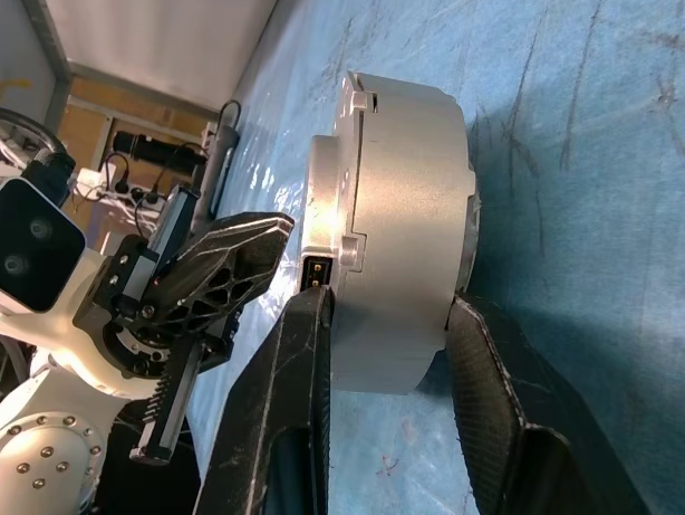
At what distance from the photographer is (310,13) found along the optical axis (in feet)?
1.466

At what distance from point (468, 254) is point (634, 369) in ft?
0.120

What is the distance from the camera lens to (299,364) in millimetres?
69

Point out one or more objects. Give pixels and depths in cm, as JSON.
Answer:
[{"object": "motor housing", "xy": [407, 212], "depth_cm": 9.1}]

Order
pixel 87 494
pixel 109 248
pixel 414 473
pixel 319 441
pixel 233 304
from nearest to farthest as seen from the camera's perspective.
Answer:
pixel 319 441
pixel 414 473
pixel 233 304
pixel 109 248
pixel 87 494

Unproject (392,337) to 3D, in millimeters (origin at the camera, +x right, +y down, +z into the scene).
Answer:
(11, 18, 98)

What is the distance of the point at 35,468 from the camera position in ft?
0.702

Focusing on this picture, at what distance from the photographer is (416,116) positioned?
3.95 inches

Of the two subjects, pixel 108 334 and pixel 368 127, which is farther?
pixel 108 334

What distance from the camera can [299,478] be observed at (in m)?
0.061

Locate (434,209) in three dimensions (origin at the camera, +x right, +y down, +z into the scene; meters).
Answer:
(0.019, -0.010, 0.091)

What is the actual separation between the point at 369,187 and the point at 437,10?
13.6 centimetres

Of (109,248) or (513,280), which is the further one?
(109,248)

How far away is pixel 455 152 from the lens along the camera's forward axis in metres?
0.096

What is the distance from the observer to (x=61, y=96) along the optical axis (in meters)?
1.020

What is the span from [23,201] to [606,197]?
0.193 meters

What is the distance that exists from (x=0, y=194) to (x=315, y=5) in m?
0.369

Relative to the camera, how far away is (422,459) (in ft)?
0.419
